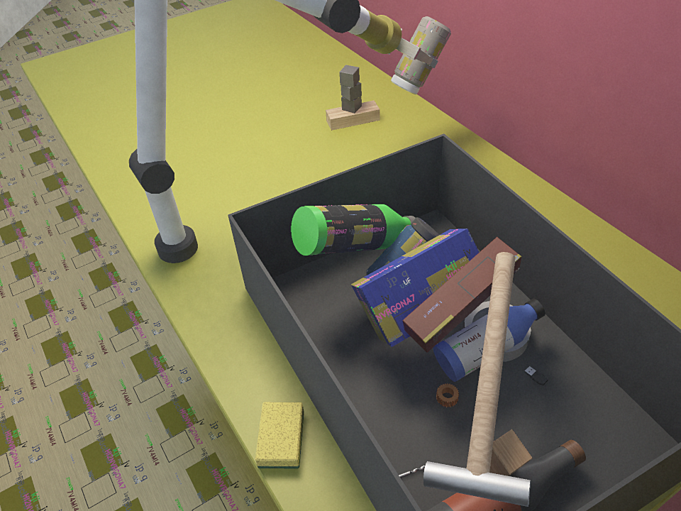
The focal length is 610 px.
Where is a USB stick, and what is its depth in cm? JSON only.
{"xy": [536, 375], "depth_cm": 89.5}
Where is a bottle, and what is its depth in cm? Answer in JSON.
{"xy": [471, 339], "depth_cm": 86.0}
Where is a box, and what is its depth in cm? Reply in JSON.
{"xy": [456, 297], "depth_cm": 80.9}
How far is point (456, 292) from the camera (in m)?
0.813
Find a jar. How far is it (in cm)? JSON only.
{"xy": [429, 43], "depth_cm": 113.2}
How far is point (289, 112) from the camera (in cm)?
144.2
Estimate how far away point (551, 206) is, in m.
1.165
